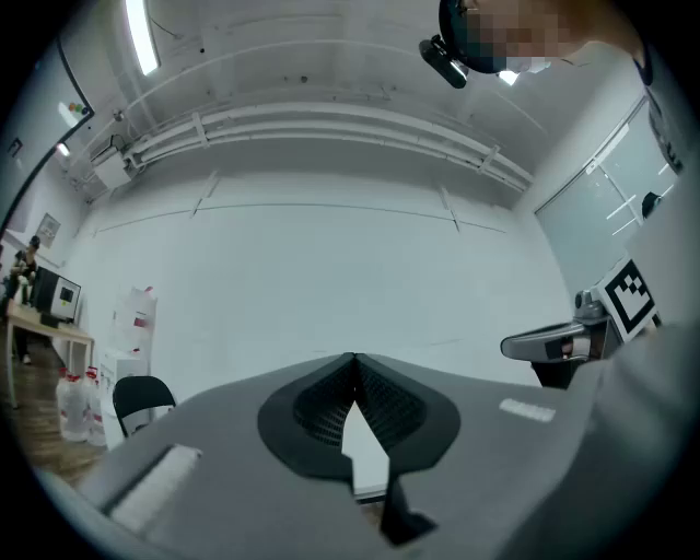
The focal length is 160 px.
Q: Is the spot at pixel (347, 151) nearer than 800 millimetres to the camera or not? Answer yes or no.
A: No
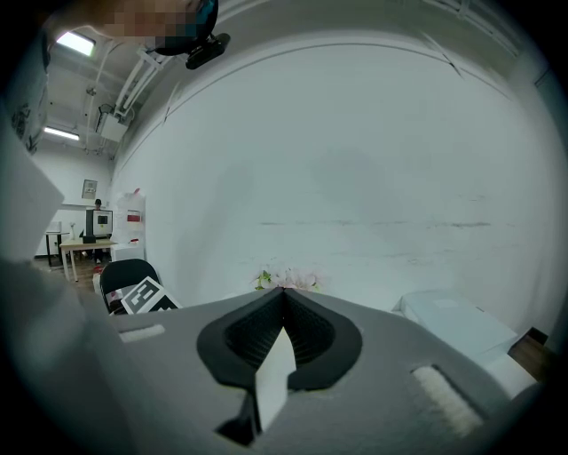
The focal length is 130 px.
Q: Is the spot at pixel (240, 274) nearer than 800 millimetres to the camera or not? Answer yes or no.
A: Yes
